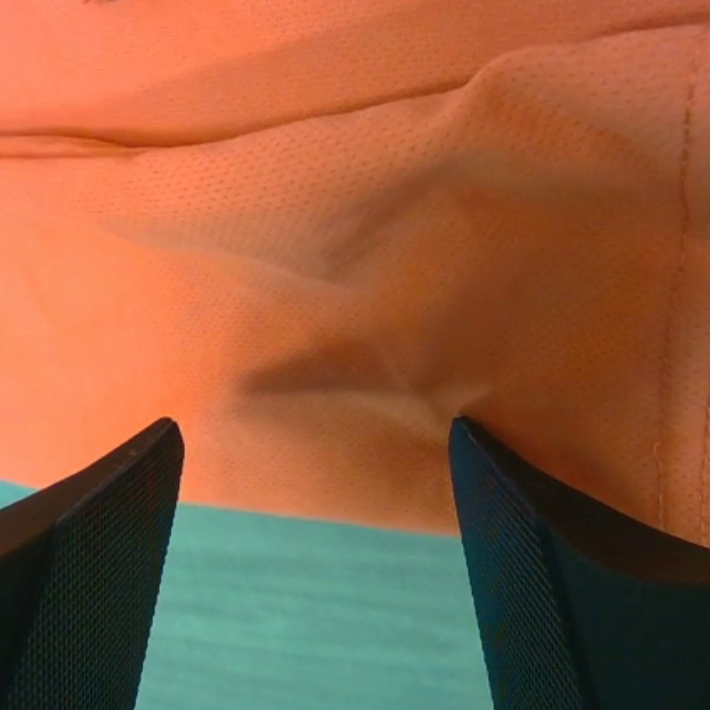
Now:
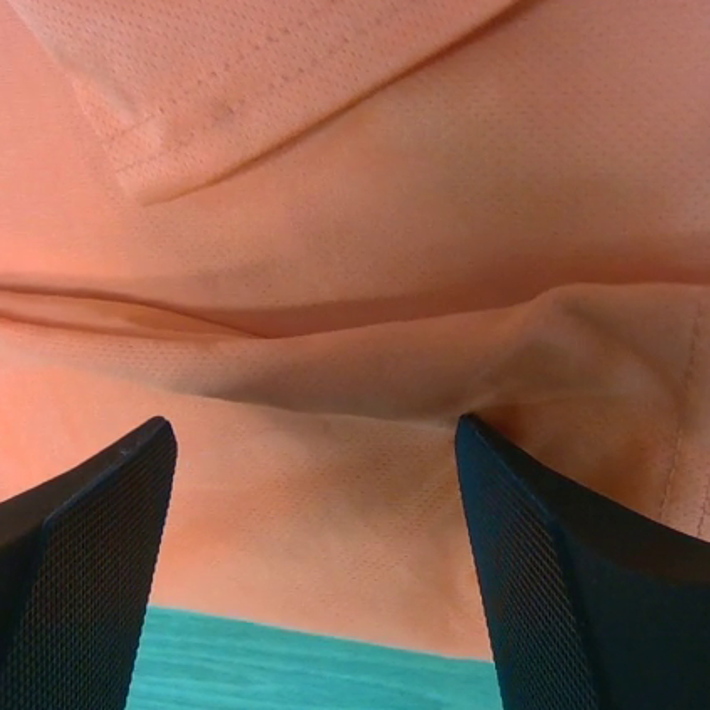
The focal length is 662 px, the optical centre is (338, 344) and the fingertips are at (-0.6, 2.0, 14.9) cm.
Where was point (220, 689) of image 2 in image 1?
[230, 627]
